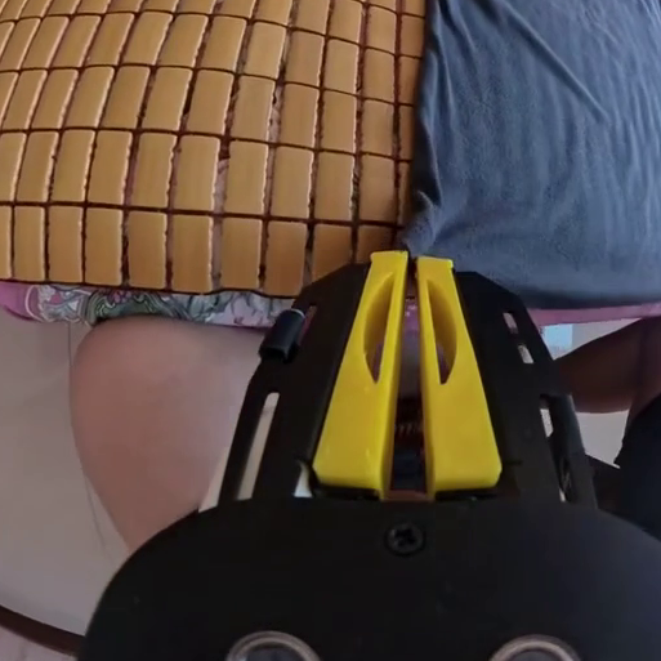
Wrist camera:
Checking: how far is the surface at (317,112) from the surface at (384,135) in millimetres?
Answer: Close to 39 mm.
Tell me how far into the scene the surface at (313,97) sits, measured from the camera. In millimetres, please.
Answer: I'd estimate 165 mm.
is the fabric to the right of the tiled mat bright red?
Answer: no, it's greyish blue
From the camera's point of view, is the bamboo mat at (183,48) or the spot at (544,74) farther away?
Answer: The spot at (544,74), it's more distant.
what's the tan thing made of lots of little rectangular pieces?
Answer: a bamboo mat
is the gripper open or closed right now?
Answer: it's nearly closed, with just a narrow gap between the fingertips.
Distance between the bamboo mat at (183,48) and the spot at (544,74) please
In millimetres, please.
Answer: Roughly 249 mm in a straight line.
